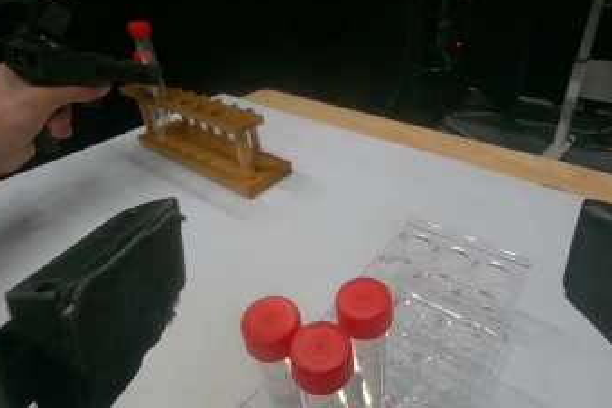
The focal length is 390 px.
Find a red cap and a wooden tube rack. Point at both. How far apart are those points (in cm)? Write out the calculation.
Red cap: pixel (271, 322), depth ≈ 13.5 cm
Wooden tube rack: pixel (208, 141), depth ≈ 51.5 cm
Gap across the image ≈ 18.0 cm
Depth gap = 51.5 - 13.5 = 38.0 cm
Straight-line distance = √(gap across the image² + depth gap²) = √(18.0² + 38.0²) = 42.0 cm
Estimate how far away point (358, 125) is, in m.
0.603
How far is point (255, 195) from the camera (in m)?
0.427
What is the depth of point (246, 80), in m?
1.540
